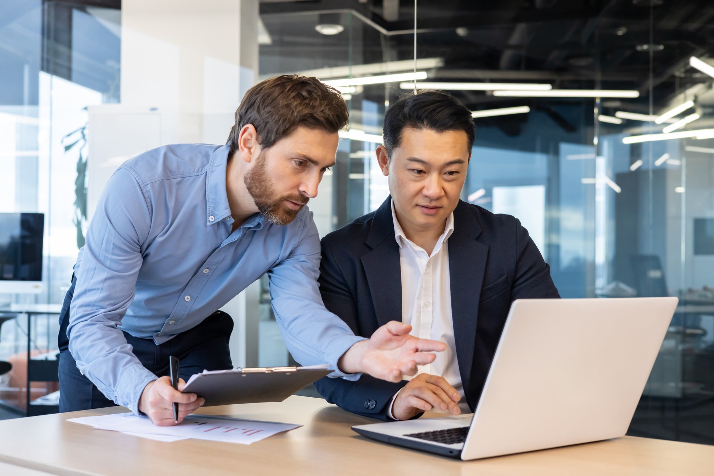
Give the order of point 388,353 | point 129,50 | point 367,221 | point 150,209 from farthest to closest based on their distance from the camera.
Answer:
point 129,50 → point 367,221 → point 150,209 → point 388,353

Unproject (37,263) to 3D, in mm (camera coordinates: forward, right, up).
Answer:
(3959, -1984, -159)

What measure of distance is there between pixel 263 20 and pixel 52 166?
1595 millimetres

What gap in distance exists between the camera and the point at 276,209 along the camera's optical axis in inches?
62.1

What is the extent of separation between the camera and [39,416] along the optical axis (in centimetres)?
141

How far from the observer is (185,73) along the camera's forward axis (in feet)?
11.7

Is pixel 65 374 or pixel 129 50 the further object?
pixel 129 50

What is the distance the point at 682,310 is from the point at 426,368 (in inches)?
123

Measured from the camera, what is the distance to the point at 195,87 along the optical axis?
3578 mm

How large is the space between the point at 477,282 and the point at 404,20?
9.49 ft

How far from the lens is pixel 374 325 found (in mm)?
1769

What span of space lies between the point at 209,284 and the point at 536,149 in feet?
11.7

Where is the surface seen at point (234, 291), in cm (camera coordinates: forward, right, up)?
(176, -34, -15)

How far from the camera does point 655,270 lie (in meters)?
4.30

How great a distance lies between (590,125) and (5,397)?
435 cm

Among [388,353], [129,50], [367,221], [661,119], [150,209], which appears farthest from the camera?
[661,119]

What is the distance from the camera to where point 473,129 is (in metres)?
1.81

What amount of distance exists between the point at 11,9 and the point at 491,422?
435 centimetres

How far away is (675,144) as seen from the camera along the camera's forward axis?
4258mm

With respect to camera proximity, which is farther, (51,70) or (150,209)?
(51,70)

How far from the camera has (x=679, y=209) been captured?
4.25 meters

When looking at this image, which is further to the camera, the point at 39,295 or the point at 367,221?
the point at 39,295

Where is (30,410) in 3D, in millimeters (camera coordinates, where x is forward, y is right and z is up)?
(4035, -2070, -1096)
